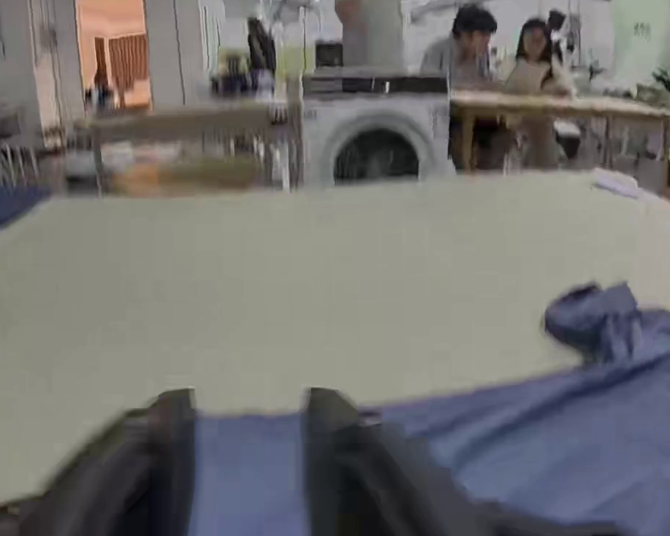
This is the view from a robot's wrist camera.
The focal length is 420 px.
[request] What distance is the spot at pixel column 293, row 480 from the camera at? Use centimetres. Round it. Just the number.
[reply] 30
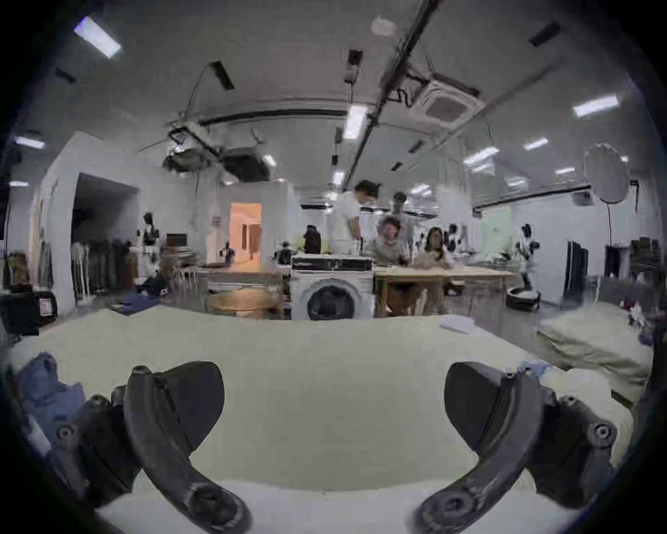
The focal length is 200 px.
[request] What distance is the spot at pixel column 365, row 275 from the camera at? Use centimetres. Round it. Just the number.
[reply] 138
